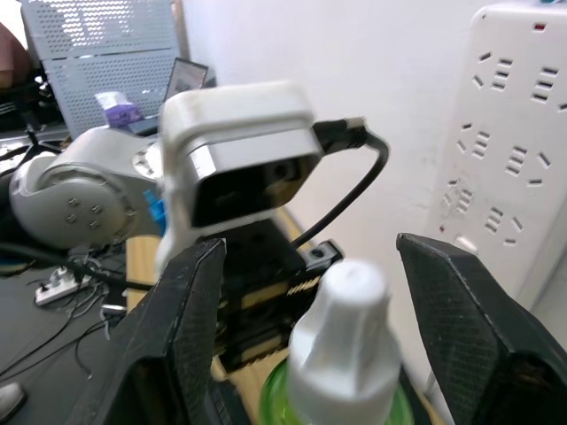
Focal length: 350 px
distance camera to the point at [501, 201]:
20 cm
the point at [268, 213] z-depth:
16 cm
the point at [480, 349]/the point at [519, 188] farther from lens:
the point at [519, 188]
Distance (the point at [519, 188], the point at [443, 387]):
16 cm
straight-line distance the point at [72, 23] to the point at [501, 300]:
148 cm
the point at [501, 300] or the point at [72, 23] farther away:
the point at [72, 23]
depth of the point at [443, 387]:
8 cm
